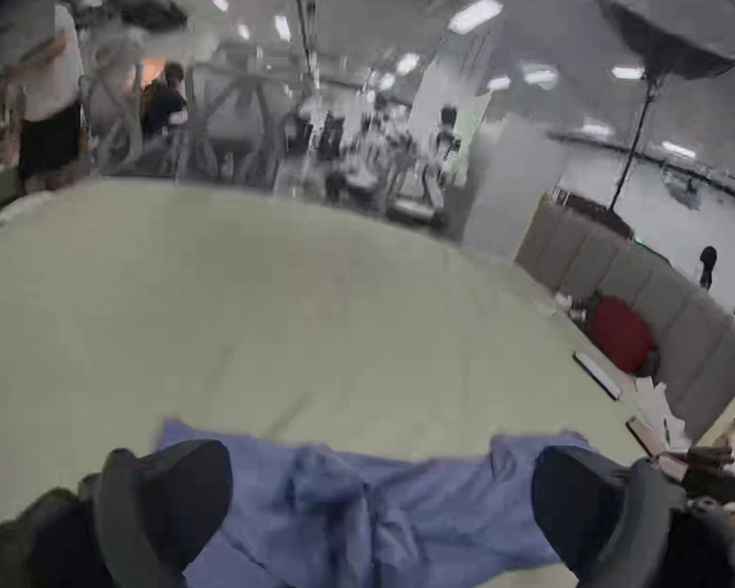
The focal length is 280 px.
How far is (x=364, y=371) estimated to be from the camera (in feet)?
1.032

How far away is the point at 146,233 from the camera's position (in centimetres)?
44.2

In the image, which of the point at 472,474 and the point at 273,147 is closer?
the point at 472,474

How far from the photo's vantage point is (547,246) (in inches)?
40.28

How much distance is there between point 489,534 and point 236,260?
1.690 feet

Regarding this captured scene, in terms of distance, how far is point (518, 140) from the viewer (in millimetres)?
2554

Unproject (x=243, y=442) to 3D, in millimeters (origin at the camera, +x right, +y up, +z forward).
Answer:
(-103, -119, 191)

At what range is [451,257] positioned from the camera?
0.886 meters

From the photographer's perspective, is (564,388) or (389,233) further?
(389,233)

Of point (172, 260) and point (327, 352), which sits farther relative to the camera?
point (172, 260)

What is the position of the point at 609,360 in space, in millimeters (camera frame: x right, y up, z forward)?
(714, -183, 592)

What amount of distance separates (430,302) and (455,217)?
10.433 feet

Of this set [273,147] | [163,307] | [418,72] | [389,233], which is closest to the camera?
[163,307]

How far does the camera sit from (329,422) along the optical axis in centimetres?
23.9

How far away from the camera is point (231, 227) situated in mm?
570

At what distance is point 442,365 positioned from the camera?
1.204 ft

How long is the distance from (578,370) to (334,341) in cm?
54.3

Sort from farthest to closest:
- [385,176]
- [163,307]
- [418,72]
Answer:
[418,72] → [385,176] → [163,307]

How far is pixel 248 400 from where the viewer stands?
0.231 m

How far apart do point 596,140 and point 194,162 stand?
8.212 metres

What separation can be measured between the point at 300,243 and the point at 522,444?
557mm

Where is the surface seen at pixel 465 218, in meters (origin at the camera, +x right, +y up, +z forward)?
(1.169, 0.925, 3.149)

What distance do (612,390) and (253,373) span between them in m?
0.708
